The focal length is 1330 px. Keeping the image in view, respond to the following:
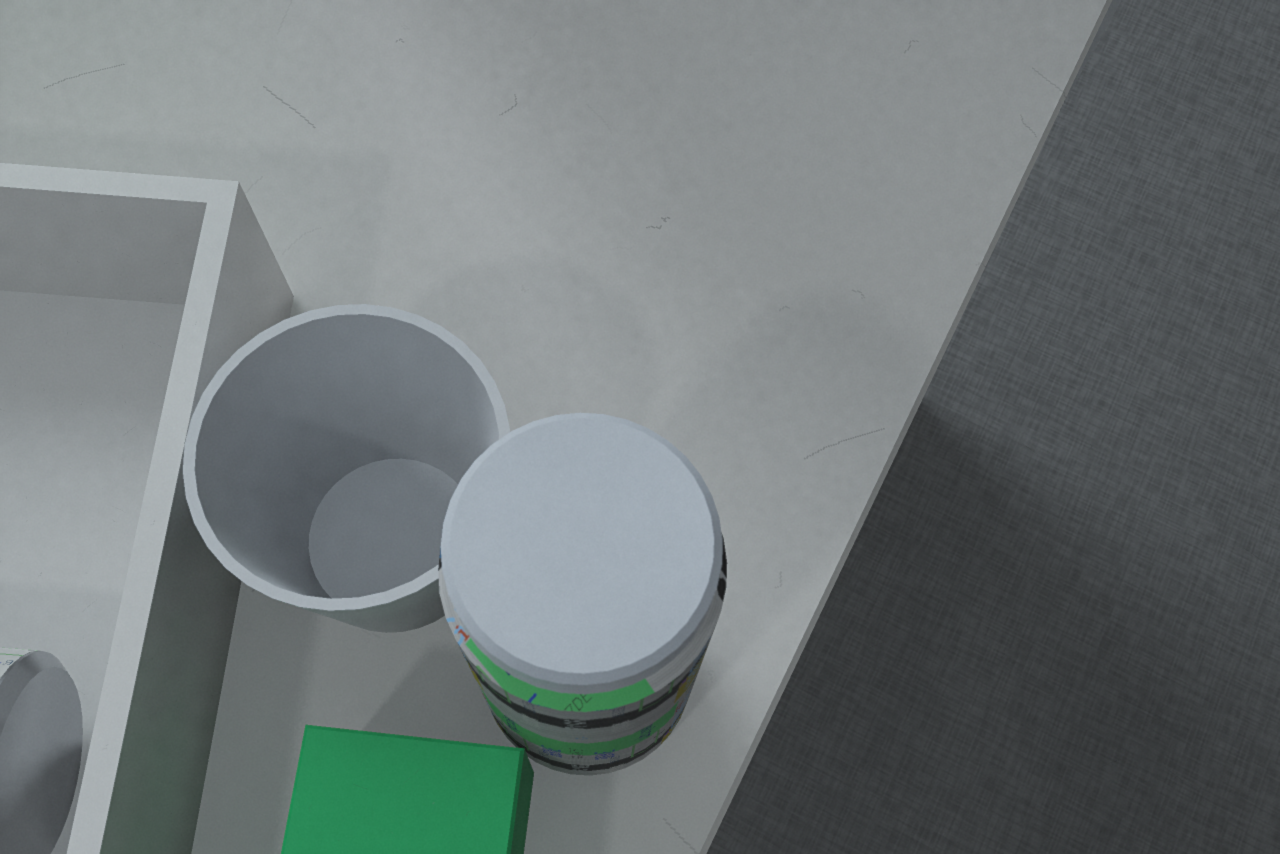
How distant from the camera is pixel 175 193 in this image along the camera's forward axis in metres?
0.388

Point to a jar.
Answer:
(583, 587)

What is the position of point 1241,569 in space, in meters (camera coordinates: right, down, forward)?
(0.524, 0.124, 1.162)

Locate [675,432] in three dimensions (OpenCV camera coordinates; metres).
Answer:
(0.012, 0.002, 0.446)

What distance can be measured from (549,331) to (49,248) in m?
0.162

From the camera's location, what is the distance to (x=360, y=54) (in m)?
0.496

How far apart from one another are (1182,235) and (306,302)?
3.433 feet

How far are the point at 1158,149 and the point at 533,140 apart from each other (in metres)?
1.008

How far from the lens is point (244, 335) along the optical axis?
40.7 centimetres

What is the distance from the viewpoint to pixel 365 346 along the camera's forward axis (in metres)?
0.377

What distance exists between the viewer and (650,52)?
500 mm

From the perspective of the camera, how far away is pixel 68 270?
0.436 meters

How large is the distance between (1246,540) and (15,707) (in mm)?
1077

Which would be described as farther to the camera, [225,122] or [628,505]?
[225,122]

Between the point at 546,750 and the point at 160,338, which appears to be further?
the point at 160,338

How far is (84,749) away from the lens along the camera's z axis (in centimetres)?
40.1

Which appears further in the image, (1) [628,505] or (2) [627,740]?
(2) [627,740]

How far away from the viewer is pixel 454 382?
0.377 m
